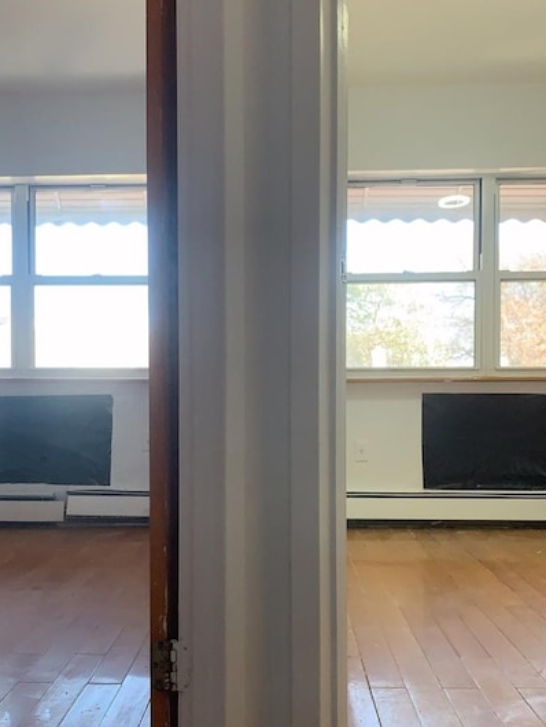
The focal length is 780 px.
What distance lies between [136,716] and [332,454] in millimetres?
928

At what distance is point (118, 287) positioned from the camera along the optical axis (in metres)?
5.11

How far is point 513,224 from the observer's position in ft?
16.9

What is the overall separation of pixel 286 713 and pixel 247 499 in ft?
1.53

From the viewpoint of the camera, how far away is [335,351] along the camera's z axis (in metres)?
1.69

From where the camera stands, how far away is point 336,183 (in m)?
1.70

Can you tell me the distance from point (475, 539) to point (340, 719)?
3106 mm

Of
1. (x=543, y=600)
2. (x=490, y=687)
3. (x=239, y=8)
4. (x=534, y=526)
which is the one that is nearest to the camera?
(x=239, y=8)

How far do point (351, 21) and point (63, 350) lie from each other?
2.60 meters

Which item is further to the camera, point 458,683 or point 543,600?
point 543,600

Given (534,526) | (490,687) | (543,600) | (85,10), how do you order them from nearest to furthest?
1. (490,687)
2. (543,600)
3. (85,10)
4. (534,526)

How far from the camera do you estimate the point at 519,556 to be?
162 inches

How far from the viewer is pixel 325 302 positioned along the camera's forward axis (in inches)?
65.5

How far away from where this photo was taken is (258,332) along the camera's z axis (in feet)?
5.42

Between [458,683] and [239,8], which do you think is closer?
[239,8]

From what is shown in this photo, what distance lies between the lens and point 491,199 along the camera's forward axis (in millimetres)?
5110

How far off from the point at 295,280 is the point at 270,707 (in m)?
0.91

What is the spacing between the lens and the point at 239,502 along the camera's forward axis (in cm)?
158

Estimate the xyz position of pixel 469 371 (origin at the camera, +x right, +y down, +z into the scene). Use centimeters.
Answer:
(124, 6, 506)

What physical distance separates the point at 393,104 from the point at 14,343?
284cm

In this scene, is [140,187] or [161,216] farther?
[140,187]

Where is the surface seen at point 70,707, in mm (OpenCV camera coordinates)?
(-546, 929, 2011)

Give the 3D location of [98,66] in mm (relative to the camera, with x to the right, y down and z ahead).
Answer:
(-1015, -1703, 4604)
